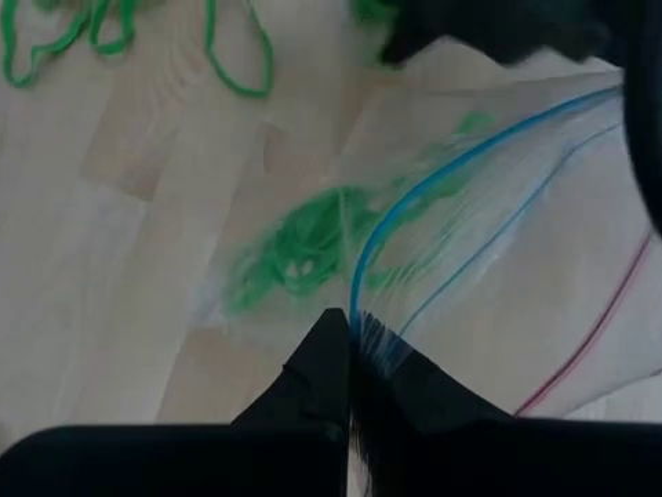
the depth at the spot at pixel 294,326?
It's roughly 255 millimetres from the lens.

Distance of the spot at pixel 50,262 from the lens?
Depth: 233 millimetres.

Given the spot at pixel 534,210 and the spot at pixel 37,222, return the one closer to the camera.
The spot at pixel 37,222 is nearer the lens.

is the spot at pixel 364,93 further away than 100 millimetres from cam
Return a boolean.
true

